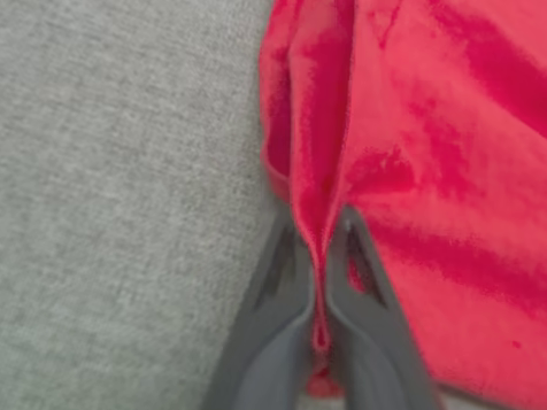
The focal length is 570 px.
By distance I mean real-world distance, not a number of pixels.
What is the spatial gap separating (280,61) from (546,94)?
74 mm

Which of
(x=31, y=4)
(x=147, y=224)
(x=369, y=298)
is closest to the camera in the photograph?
(x=369, y=298)

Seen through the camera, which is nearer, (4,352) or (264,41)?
(4,352)

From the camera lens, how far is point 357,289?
89 mm

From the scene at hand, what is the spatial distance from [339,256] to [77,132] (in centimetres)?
6.0

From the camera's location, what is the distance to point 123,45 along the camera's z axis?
13.1 centimetres

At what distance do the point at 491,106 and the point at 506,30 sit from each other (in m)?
0.03

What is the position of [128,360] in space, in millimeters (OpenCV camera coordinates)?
(-23, 25, 96)

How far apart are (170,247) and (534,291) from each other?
0.08m

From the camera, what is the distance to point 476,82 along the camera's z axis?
14.8 cm

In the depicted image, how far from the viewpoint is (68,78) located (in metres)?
0.12

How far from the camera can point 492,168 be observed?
0.12 m

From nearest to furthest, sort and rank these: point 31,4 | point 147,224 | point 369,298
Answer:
point 369,298
point 147,224
point 31,4

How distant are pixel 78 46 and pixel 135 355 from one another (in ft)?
0.23

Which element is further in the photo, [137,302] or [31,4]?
[31,4]

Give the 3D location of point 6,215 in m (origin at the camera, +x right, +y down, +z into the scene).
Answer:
(-0.046, 0.002, 0.104)

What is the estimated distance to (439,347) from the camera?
0.11 metres

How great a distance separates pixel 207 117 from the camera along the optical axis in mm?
126

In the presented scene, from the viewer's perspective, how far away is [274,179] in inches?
4.68

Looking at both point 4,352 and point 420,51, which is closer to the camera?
point 4,352

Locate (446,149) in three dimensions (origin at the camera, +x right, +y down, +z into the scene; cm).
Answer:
(4.0, -1.3, 12.6)

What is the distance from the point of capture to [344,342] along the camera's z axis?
0.08 m

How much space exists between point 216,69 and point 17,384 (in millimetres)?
78
